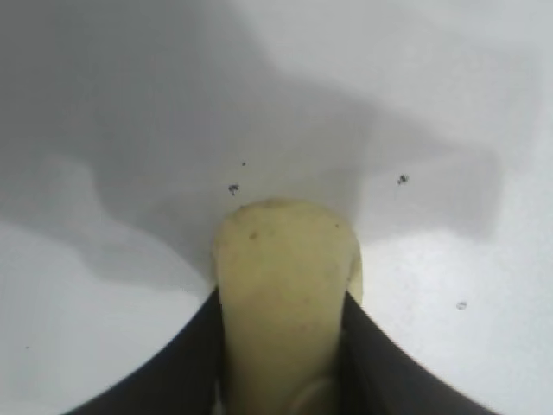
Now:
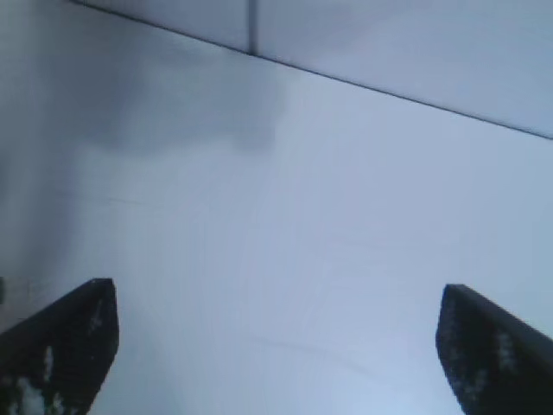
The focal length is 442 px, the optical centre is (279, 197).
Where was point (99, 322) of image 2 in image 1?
on the gripper
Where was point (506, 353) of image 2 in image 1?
on the gripper
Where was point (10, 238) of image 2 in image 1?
out of view
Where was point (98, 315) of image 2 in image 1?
on the gripper
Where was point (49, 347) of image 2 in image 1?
on the gripper
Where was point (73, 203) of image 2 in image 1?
out of view
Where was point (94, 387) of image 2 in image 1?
on the gripper
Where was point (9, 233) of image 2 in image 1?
out of view
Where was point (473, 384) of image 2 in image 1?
on the gripper
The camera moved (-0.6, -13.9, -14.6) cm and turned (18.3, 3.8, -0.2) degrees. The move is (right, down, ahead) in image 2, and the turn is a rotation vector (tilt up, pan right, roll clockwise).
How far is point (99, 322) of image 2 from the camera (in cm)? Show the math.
Match in image 1: it moves with the camera, so can't triangulate
Depth by eye ≈ 10.9 cm
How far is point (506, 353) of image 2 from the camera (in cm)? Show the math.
Match in image 1: it moves with the camera, so can't triangulate
Depth by eye ≈ 9.2 cm
